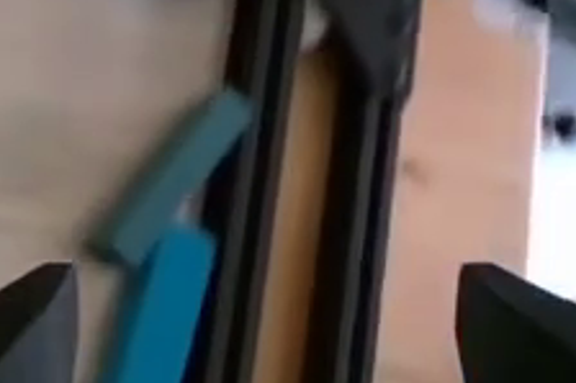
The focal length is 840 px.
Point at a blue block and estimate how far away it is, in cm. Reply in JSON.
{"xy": [158, 320], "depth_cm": 29.6}
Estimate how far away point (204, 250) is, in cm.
30.8
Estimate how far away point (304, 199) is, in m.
0.340
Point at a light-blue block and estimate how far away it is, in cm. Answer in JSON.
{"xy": [214, 124], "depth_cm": 30.4}
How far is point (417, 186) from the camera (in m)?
0.369
